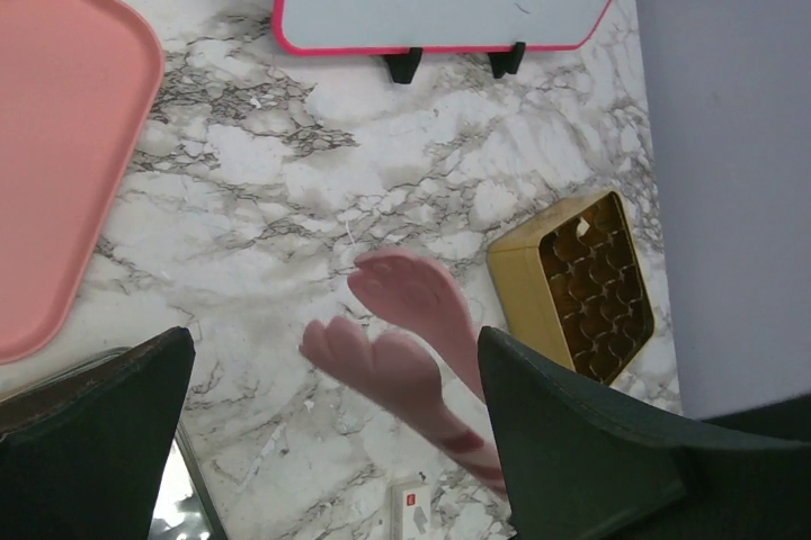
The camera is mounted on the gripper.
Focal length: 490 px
Input: What's the along-axis gap between the gripper tips and the gold box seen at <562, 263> (cm)?
Output: 23.3
Input: Estimate the distance between the fingertips and the tray seen at <19, 87>. Give it in cm.
Output: 24.5
Input: The gold box sits on which side of the fingers, left or right?
Output: right
